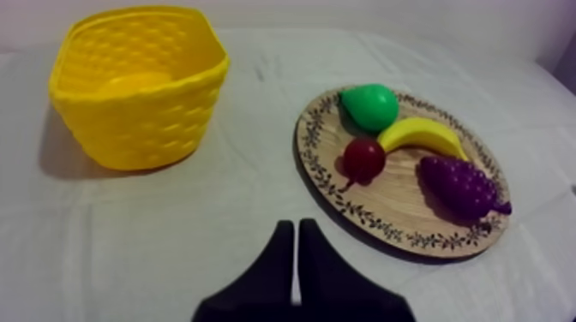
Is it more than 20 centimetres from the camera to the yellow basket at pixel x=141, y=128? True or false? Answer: True
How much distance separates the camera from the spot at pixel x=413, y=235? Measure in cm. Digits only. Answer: 33.4
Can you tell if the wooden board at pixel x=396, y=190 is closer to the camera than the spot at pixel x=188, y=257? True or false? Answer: False
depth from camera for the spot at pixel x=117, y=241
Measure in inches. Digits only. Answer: 11.0
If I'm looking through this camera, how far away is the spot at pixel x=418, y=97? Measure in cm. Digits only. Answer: 57.1
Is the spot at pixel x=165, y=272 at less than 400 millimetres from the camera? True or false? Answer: True
